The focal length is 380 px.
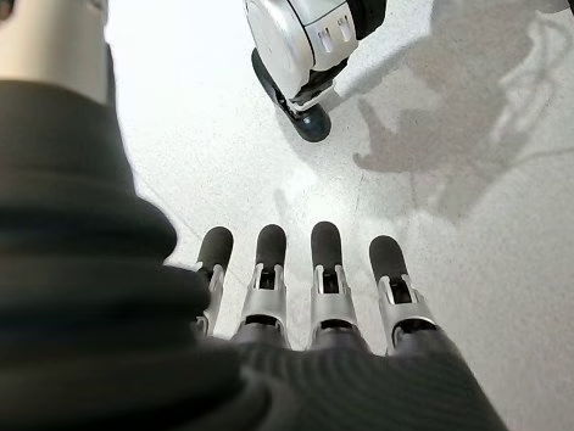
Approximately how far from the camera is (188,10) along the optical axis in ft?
2.003

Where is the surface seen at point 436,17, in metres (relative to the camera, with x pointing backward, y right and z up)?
(-0.566, 0.234, 0.308)

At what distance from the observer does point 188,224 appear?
65.9 centimetres

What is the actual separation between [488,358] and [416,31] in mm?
506

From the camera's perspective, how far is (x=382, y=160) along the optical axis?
60.2 cm

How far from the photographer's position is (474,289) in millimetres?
605

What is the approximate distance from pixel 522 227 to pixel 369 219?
21.8 centimetres

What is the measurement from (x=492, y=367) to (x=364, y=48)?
51.8 centimetres

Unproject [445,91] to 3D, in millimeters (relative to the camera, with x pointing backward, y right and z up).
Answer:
(-578, 247, 193)

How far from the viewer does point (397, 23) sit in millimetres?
574

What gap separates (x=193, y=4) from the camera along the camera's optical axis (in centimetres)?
60.8

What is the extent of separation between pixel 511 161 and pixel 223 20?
0.506m

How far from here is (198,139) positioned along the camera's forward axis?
641mm

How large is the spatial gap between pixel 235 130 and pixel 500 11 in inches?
17.73

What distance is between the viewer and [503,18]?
0.557m

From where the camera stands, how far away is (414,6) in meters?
0.567

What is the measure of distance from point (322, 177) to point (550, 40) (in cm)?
39.3

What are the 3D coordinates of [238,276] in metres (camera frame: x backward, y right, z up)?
(-0.657, -0.080, -0.100)
